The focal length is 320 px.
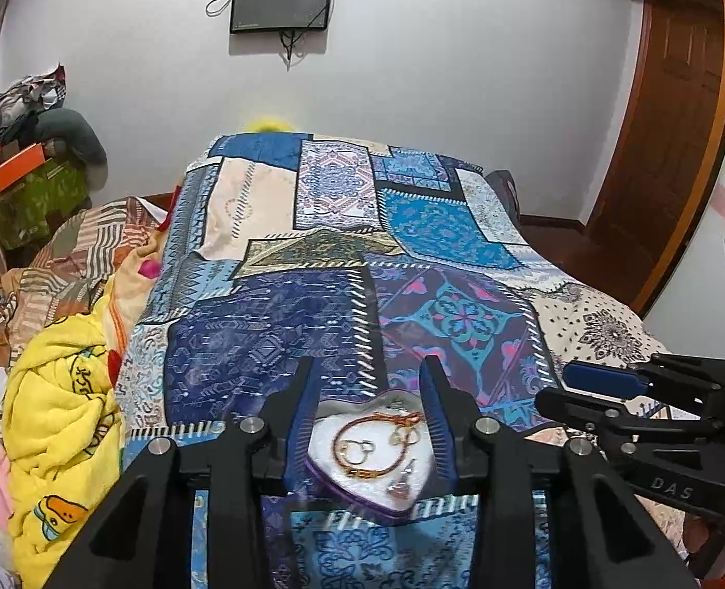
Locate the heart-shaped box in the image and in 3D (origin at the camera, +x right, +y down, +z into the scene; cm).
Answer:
[370, 462], at (0.5, 11.3, 19.3)

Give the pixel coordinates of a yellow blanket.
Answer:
(59, 407)

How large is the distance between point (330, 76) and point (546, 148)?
4.220 ft

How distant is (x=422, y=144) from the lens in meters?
1.422

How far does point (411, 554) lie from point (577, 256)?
2105 mm

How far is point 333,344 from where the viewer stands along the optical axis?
0.965ft

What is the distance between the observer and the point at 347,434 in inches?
8.26

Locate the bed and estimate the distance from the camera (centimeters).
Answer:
(603, 325), 32.1 centimeters

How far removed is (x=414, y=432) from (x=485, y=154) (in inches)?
65.39

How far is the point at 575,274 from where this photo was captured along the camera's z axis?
160.0 cm

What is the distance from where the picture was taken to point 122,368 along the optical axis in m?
0.283

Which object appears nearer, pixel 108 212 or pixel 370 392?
pixel 370 392

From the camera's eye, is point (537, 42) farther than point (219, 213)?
Yes

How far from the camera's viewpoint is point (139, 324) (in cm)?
31.7

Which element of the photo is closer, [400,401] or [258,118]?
[400,401]

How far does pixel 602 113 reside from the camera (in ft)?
4.433

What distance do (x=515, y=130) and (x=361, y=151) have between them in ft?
3.922

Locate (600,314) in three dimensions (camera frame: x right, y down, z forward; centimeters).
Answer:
(31.7, 2.9, 33.7)

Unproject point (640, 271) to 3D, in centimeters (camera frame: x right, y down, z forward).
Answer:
(164.9, -12.4, 134.9)

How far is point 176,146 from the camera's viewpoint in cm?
117.7
